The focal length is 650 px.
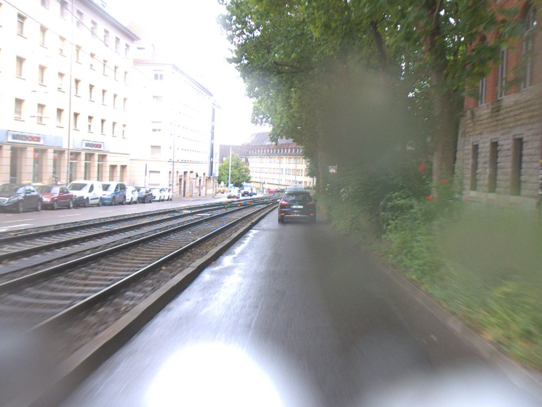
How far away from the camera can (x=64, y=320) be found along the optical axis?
24.6 feet

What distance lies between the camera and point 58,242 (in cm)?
1936

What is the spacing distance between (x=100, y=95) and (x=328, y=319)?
58.7 m

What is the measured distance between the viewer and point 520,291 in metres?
6.04

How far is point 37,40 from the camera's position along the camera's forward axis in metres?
48.1

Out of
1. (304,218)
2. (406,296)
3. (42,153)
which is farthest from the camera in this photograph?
(42,153)

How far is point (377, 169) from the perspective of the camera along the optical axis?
61.9 feet

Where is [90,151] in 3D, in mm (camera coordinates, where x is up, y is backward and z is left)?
(4561, -60860, 16554)

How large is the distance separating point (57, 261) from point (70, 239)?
21.6ft

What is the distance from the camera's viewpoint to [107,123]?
65.7 m

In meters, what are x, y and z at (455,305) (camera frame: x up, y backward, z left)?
(-1.07, -7.15, -2.03)

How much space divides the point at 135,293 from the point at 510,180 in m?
16.3

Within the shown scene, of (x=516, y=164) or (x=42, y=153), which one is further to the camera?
(x=42, y=153)

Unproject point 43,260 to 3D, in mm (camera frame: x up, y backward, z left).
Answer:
(-1121, -13675, 4668)

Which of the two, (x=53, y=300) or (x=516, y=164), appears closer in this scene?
(x=53, y=300)

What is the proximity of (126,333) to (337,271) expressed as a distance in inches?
258

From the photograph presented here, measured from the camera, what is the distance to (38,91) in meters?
48.8

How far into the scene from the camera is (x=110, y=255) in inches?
594

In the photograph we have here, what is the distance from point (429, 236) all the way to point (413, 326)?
333 cm

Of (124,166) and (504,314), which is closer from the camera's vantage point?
(504,314)

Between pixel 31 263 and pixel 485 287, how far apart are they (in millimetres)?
9301

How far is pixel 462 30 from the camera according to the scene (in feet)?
39.0

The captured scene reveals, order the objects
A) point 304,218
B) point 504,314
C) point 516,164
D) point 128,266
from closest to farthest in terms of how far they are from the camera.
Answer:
1. point 504,314
2. point 128,266
3. point 516,164
4. point 304,218
